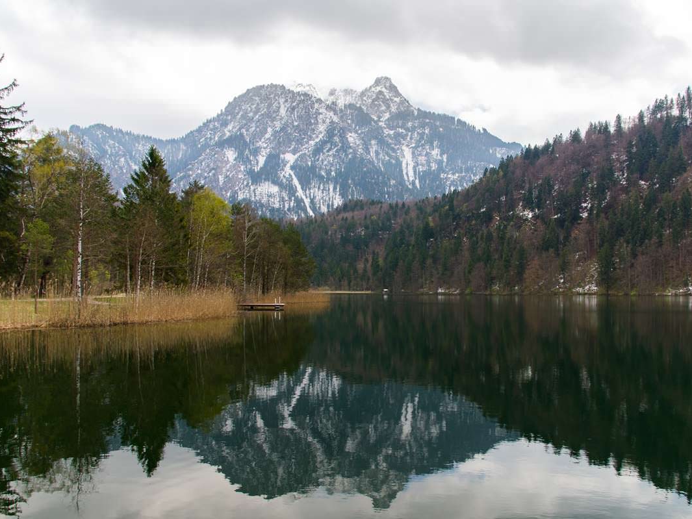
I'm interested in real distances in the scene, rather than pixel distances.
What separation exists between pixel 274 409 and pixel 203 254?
1666 inches

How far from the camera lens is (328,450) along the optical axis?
42.6 ft

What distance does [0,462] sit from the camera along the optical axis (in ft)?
36.1

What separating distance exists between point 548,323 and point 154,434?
4212 cm

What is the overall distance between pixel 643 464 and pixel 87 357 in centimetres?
2250

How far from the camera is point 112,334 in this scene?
33648 millimetres

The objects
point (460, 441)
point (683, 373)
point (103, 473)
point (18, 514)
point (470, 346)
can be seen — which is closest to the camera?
point (18, 514)

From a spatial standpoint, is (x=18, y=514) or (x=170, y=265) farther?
(x=170, y=265)

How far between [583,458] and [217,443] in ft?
29.1

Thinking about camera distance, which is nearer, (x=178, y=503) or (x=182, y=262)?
(x=178, y=503)

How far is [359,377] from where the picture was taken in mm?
23024

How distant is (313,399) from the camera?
18.3 meters

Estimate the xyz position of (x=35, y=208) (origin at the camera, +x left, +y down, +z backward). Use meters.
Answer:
(29.64, -4.83, -50.58)

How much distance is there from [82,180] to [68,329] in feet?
35.4

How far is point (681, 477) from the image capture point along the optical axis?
1105 cm

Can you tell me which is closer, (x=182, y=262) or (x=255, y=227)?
(x=182, y=262)

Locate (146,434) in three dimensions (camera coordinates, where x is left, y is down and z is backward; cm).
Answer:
(516, 454, -1365)

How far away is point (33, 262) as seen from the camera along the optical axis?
161 ft

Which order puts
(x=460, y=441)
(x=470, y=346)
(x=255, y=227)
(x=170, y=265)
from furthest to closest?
1. (x=255, y=227)
2. (x=170, y=265)
3. (x=470, y=346)
4. (x=460, y=441)

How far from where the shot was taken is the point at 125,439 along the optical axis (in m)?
13.1

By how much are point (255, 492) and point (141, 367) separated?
45.5 feet

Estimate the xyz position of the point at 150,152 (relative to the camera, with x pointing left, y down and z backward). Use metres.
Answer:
(18.91, -10.36, -51.04)

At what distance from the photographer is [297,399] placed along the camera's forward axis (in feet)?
60.0
